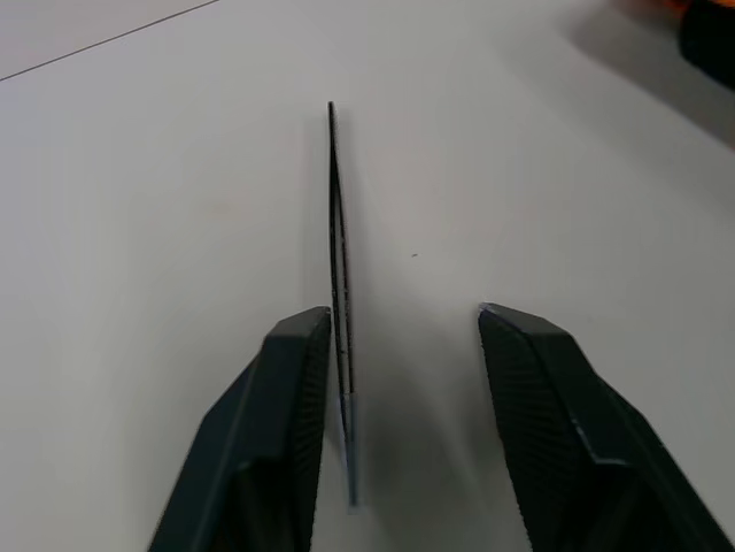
Query: How far are point (325, 243) and point (434, 273) from each other?
[1] 0.062 m
[2] 0.032 m
Result: 2
Query: What's the camera's distance to point (257, 237)?
[1] 0.134 m
[2] 0.198 m
Result: 1
Query: From the camera, how far is point (478, 487)?
[1] 0.054 m
[2] 0.094 m
Result: 2
